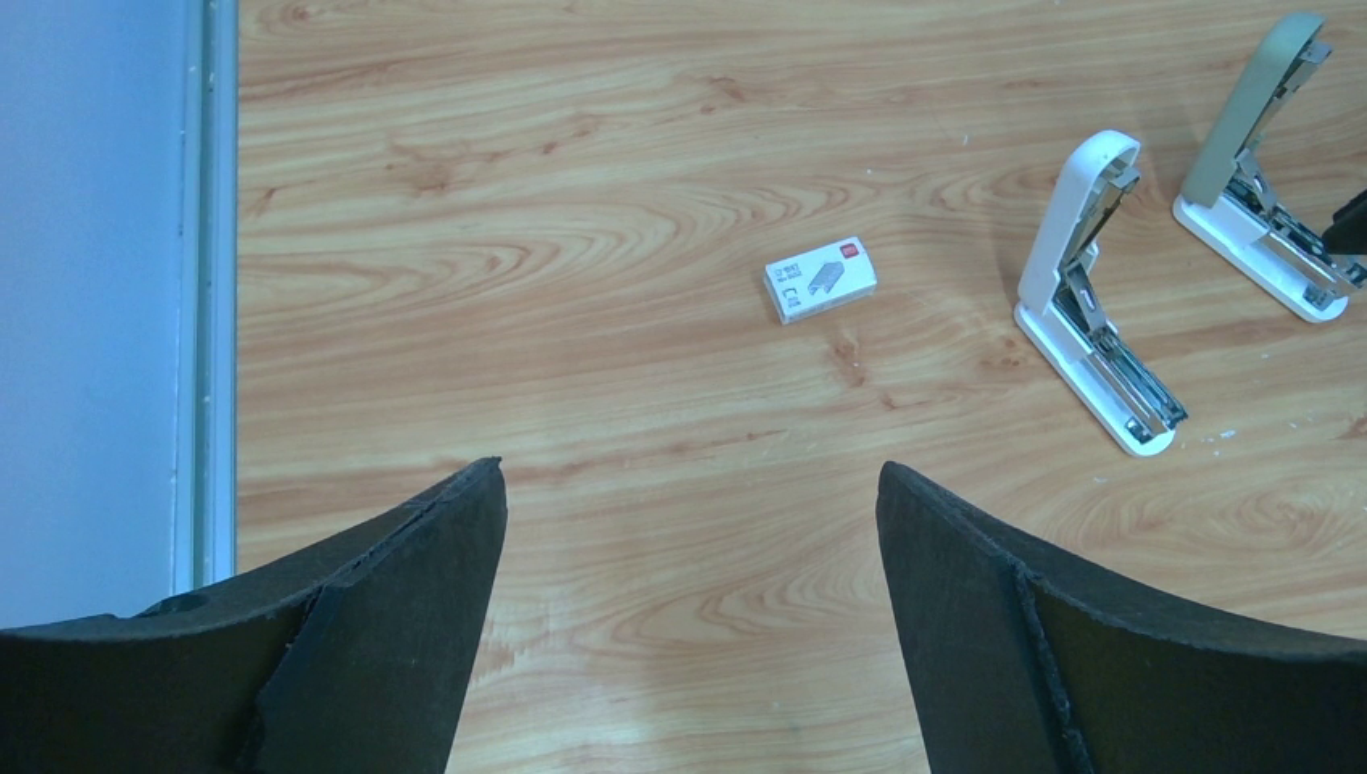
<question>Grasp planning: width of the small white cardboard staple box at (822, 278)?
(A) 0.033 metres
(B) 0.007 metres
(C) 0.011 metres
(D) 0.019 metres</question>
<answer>A</answer>
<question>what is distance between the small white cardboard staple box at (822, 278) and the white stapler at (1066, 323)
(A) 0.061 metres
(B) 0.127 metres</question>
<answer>B</answer>
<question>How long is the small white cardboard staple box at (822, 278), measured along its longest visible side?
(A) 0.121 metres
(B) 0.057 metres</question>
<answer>B</answer>
